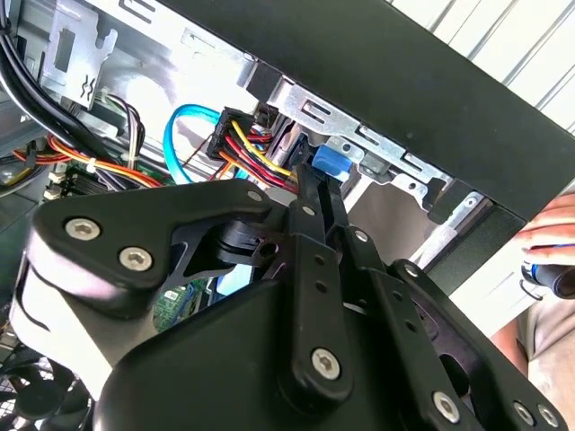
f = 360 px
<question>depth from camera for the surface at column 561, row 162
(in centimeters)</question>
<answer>13.7</answer>
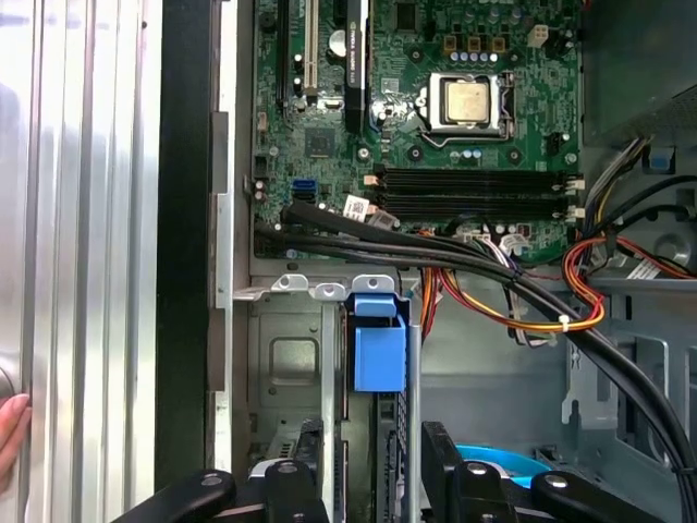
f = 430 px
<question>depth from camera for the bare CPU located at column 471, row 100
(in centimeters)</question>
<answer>31.7</answer>
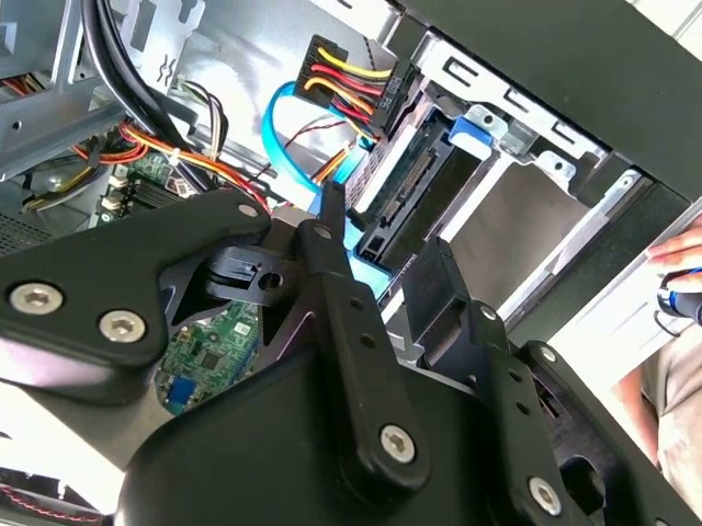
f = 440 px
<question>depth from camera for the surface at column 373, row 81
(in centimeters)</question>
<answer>14.7</answer>
